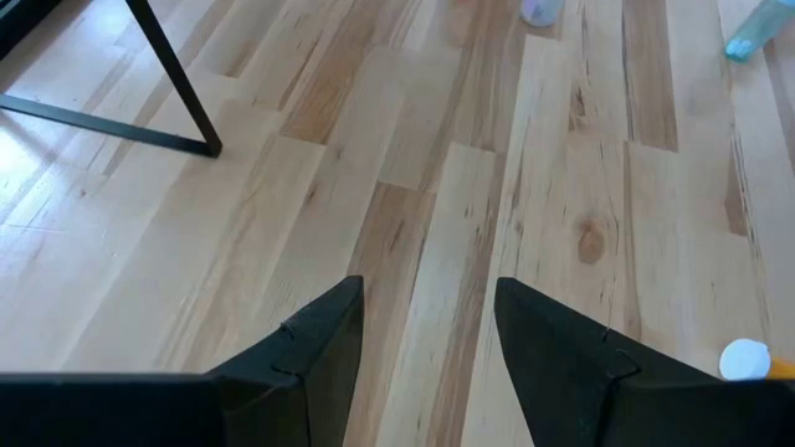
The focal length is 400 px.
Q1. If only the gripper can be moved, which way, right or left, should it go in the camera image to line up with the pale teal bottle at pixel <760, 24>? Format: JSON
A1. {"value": "right"}

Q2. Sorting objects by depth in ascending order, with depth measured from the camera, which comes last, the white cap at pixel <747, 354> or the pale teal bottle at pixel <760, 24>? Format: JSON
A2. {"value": "the pale teal bottle"}

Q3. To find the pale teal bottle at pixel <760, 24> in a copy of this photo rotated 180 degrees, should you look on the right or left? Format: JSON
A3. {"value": "left"}

